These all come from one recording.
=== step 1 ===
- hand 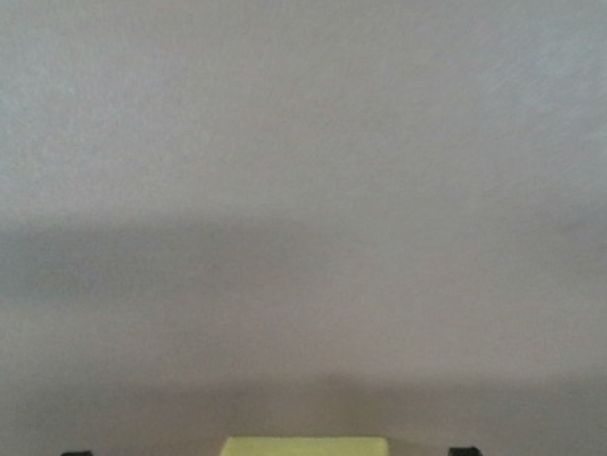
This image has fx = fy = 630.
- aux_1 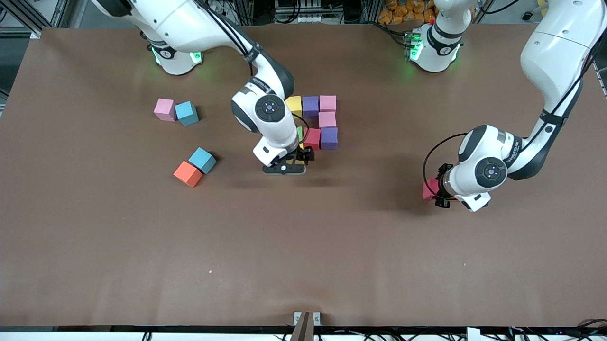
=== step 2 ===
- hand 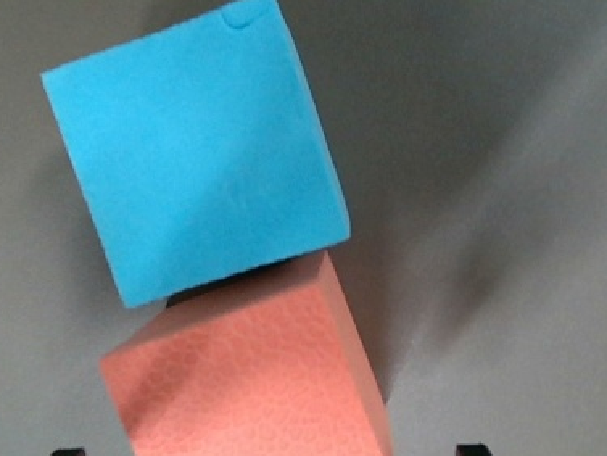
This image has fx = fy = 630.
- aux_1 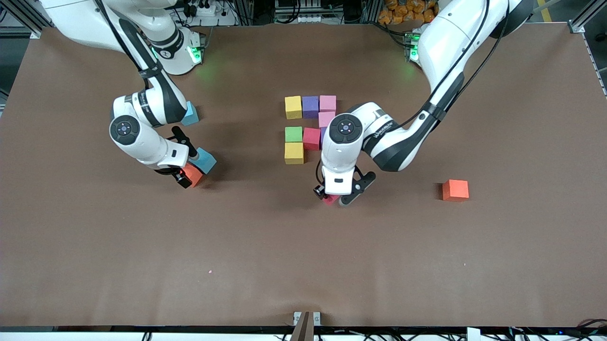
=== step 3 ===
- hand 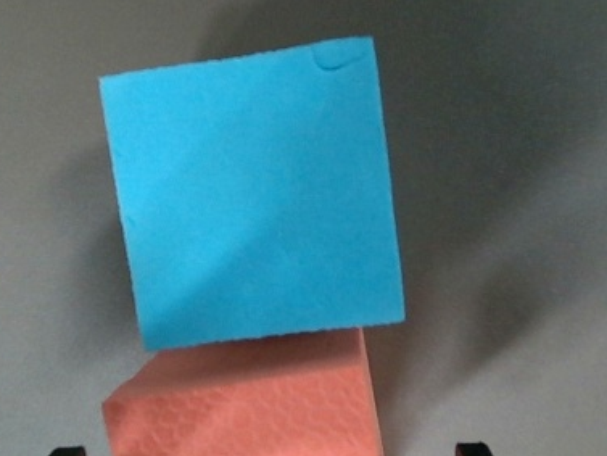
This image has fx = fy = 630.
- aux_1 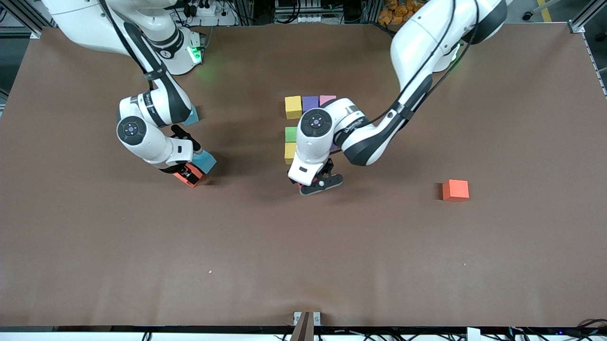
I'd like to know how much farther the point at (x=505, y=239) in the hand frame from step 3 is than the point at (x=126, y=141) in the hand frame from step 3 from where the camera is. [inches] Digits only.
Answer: 2.1
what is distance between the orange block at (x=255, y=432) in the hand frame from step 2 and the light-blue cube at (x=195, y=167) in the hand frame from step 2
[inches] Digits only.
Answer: 2.6
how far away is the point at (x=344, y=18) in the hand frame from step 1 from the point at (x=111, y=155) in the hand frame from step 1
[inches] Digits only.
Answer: 4.1
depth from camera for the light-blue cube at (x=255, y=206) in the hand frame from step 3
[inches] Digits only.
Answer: 5.2
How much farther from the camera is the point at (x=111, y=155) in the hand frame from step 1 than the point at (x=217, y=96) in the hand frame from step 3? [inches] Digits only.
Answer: 4.5
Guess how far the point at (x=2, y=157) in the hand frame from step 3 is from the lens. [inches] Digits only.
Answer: 7.7
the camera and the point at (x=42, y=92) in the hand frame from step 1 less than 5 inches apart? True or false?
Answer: false
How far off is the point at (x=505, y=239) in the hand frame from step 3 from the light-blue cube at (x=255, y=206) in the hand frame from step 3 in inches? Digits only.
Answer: 3.5
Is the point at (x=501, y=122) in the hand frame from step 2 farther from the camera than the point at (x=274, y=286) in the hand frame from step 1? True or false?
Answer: false
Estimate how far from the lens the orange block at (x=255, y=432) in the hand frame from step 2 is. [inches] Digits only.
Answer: 6.0
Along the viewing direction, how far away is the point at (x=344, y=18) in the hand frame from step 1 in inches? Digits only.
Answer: 9.0
